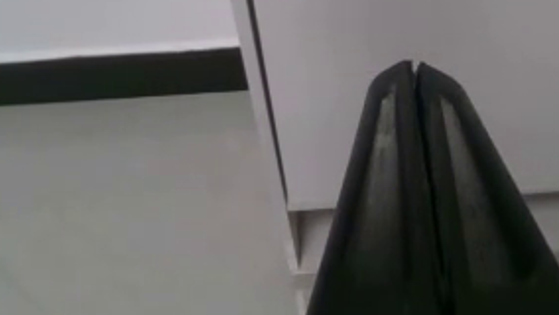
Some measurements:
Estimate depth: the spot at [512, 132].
Approx. 409 mm

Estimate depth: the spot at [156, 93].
Approx. 689 mm

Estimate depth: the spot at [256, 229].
Approx. 613 mm

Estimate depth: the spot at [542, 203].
Approx. 580 mm

